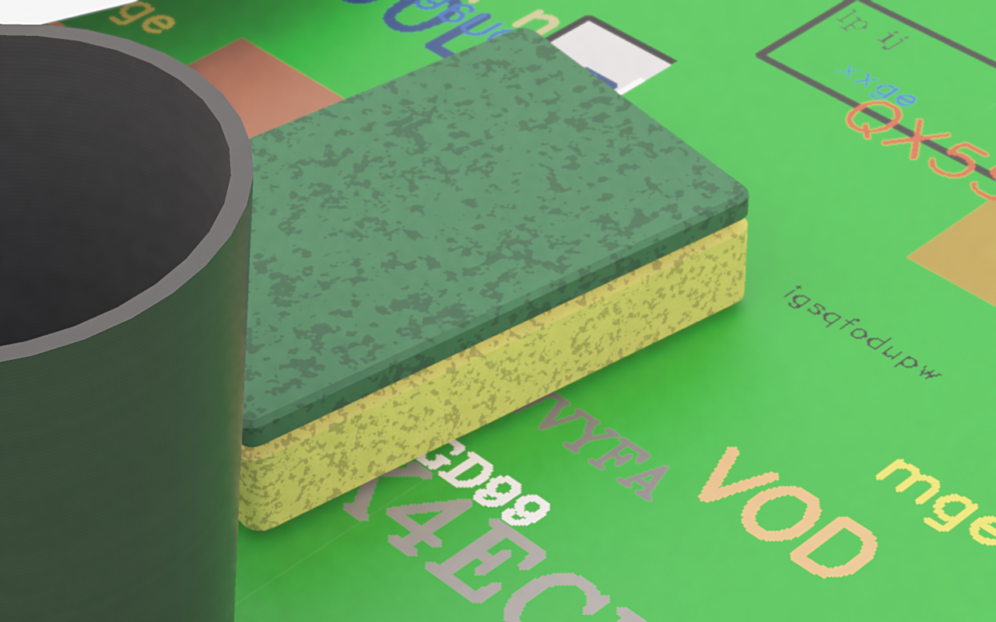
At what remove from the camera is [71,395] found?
347 millimetres

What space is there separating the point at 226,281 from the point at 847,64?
24.3 centimetres

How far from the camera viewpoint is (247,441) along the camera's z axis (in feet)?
1.48

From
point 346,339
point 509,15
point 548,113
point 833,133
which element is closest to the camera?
point 346,339

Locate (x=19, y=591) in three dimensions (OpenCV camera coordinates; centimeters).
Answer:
(-6.4, 3.7, 36.9)

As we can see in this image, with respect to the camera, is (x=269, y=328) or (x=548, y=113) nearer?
(x=269, y=328)

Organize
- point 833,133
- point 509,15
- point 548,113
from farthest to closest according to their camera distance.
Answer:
point 509,15 → point 833,133 → point 548,113

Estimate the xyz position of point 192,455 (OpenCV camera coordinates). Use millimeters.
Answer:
(-41, 19, 372)

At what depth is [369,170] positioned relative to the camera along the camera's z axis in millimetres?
504

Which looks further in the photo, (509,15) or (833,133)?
(509,15)

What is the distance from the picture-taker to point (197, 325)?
358mm

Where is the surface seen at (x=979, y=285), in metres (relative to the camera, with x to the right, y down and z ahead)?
(0.090, -0.005, 0.516)

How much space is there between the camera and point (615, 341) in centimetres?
49.5

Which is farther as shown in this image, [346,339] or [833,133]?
[833,133]

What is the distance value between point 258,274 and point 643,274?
2.68 inches

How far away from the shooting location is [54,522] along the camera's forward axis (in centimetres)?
36.1

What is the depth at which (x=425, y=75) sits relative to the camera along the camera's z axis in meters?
0.53

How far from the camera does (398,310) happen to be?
18.58 inches

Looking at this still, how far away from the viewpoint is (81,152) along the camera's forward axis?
1.324 ft

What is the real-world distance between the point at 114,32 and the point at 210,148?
21.3 centimetres

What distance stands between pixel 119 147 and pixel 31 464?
65mm

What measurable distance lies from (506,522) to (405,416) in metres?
0.03

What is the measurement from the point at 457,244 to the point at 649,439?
48mm
